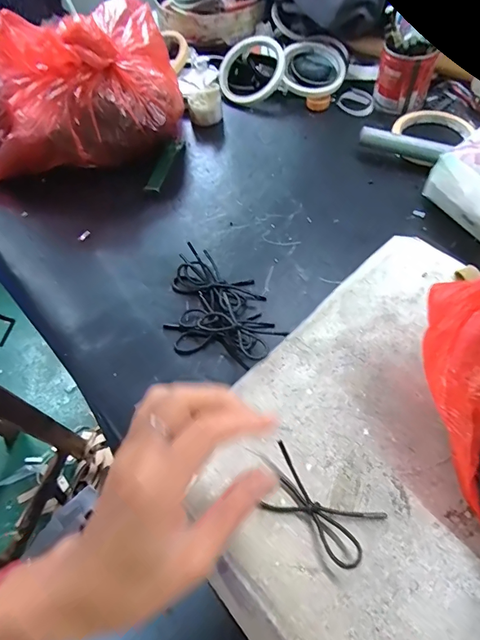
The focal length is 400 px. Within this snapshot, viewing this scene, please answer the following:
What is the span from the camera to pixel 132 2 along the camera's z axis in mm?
511

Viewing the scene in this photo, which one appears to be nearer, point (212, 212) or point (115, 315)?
point (115, 315)

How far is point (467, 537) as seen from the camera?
239 mm

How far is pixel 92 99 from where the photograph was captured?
41.2 centimetres

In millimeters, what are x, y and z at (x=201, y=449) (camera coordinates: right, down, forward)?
(-18, 63, 196)

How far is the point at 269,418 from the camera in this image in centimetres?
21.5

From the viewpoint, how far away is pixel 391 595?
8.85 inches

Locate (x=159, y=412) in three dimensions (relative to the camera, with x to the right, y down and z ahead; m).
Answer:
(-0.041, 0.047, 0.207)

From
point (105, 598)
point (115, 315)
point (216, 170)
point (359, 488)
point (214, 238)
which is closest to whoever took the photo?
point (105, 598)

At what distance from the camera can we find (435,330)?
24.6 centimetres

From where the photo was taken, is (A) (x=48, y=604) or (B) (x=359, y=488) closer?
(A) (x=48, y=604)

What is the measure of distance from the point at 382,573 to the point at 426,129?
0.496m

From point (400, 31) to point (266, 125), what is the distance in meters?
0.179

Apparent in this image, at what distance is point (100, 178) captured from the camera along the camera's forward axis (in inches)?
18.36

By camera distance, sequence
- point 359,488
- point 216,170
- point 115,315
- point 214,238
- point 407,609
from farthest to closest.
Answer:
point 216,170
point 214,238
point 115,315
point 359,488
point 407,609

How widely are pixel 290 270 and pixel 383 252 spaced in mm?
85

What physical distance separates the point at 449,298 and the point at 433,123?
0.360m

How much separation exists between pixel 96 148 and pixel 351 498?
41.1 cm

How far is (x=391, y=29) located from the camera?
1.483ft

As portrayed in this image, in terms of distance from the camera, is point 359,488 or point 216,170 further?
point 216,170

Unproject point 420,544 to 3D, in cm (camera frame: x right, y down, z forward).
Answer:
(10.6, 13.2, 23.7)

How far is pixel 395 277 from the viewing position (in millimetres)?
342

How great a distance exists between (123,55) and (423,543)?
1.716 ft
